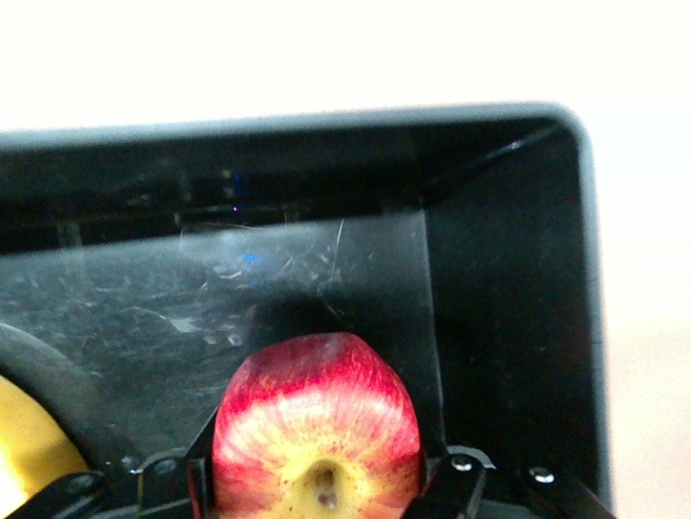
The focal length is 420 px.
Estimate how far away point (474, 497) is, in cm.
9.7
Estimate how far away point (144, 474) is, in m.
0.109
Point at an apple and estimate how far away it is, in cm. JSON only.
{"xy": [317, 433], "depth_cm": 12.1}
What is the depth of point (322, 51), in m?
0.192
